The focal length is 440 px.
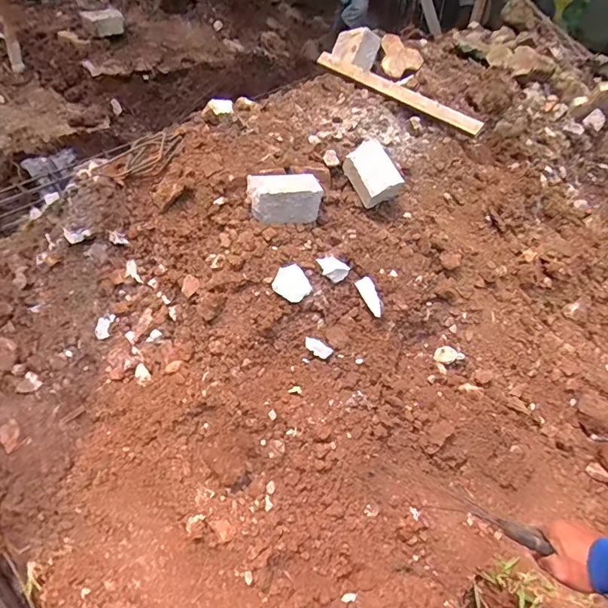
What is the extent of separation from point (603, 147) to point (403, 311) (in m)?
1.283

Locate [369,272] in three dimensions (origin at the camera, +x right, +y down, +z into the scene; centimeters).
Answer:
(17.1, -8.1, 114.0)

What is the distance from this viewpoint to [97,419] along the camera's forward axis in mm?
1082

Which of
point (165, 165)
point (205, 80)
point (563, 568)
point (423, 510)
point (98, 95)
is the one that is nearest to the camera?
point (563, 568)

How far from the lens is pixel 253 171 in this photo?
1.167m

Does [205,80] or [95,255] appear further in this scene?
[205,80]

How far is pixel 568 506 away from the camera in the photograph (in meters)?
1.167

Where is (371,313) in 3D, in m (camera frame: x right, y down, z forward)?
(0.168, 0.023, 1.096)

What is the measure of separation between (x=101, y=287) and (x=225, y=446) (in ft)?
1.737

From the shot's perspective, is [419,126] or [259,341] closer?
[259,341]

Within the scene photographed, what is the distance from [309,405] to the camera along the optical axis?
1021mm

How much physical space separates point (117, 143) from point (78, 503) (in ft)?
6.182

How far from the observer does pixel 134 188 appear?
1167 millimetres

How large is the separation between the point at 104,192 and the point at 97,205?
0.039 metres

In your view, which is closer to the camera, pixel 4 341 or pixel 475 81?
pixel 4 341

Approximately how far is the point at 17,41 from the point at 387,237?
2.218 m

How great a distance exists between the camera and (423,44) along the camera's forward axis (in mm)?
1805

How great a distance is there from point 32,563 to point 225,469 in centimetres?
48.3

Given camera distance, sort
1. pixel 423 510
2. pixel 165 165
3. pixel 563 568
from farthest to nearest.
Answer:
1. pixel 165 165
2. pixel 423 510
3. pixel 563 568

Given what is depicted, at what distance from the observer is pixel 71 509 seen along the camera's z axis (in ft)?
3.274

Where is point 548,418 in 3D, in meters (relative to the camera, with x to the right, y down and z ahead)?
(0.710, 0.331, 1.273)

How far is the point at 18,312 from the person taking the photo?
1.261 m

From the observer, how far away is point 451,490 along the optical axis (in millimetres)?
1080
